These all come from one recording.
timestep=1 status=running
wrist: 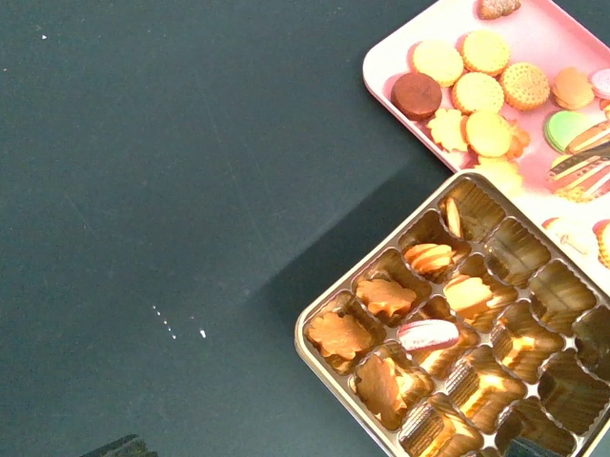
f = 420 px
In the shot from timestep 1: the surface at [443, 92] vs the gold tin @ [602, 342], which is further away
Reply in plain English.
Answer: It would be the surface at [443, 92].
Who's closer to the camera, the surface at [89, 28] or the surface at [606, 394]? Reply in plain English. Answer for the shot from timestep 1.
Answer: The surface at [606, 394] is nearer the lens.
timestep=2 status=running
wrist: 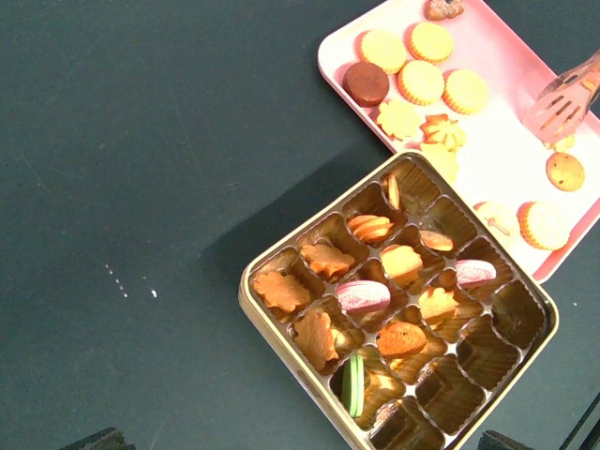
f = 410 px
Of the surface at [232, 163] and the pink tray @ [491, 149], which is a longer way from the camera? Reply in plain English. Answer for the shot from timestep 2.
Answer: Farther: the pink tray @ [491, 149]
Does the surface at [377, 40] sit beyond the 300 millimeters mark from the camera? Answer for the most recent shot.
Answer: Yes
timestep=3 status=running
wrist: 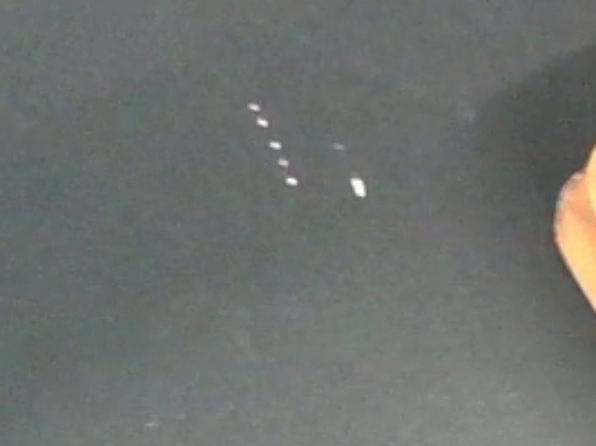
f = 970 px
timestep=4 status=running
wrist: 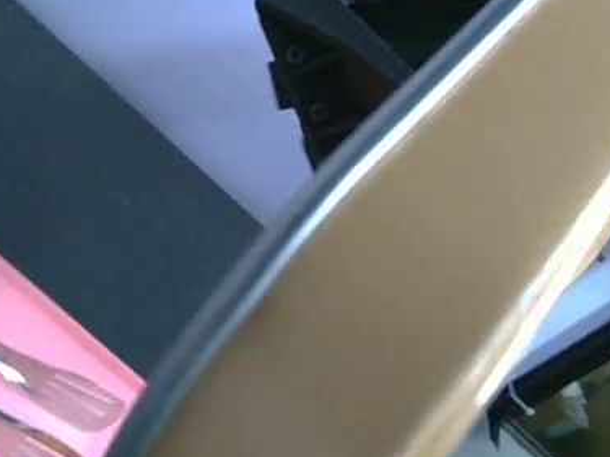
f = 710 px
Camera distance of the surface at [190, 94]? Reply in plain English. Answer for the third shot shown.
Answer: Close to 318 millimeters.
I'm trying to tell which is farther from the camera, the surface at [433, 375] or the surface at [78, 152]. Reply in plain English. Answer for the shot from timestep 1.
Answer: the surface at [78, 152]
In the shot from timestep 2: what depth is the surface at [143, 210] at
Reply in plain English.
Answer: Its depth is about 323 millimeters.
